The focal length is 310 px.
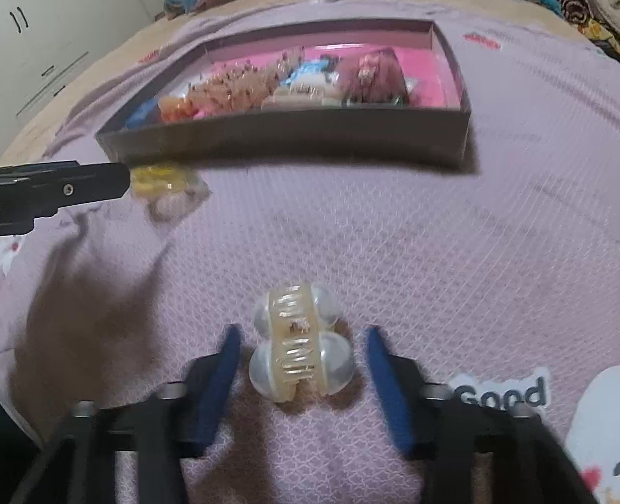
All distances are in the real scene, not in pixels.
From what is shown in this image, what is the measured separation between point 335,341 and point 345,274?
4.2cm

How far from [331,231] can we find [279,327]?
62 mm

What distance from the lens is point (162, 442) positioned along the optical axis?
56 mm

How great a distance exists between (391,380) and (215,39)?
0.438 metres

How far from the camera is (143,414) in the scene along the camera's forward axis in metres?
0.066

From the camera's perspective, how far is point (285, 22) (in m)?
0.408

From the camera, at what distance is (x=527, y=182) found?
14.7cm

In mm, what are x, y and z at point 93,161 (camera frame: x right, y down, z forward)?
(-244, -103, 269)

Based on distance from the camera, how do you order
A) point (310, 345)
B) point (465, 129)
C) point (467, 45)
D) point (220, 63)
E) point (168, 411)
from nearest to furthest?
point (168, 411) → point (310, 345) → point (465, 129) → point (467, 45) → point (220, 63)

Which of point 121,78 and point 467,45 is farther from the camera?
point 121,78

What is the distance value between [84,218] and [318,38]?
0.322 m

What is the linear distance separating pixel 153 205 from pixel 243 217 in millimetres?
78

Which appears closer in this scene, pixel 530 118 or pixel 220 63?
pixel 530 118

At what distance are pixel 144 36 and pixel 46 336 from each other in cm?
139.2

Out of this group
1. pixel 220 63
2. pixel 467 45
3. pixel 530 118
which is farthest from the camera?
pixel 220 63

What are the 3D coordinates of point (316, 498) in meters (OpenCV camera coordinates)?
(0.003, 0.092, 0.087)

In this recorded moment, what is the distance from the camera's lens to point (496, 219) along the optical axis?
0.138 meters

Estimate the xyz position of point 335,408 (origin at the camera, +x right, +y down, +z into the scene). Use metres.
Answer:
(0.010, 0.060, 0.107)

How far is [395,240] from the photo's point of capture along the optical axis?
0.143 m

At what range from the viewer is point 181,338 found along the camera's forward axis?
0.441 ft

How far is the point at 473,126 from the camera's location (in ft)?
0.599

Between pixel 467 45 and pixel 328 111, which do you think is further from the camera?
pixel 467 45

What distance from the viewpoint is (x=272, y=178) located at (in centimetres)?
18.3
